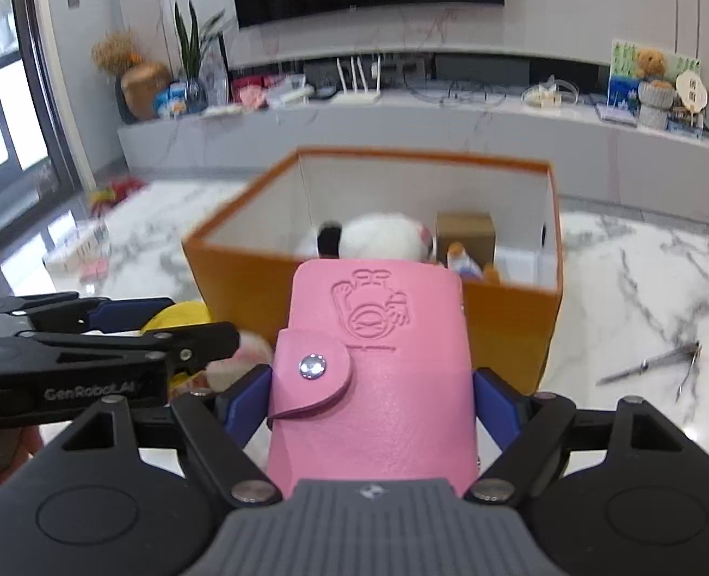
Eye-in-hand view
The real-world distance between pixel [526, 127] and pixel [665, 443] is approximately 1.51 m.
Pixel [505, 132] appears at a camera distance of 1.36 m.
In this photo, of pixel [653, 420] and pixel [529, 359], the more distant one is pixel [529, 359].
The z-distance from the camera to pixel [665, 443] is 0.06 m.
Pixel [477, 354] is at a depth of 0.27 m.
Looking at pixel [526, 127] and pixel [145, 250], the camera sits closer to pixel [145, 250].
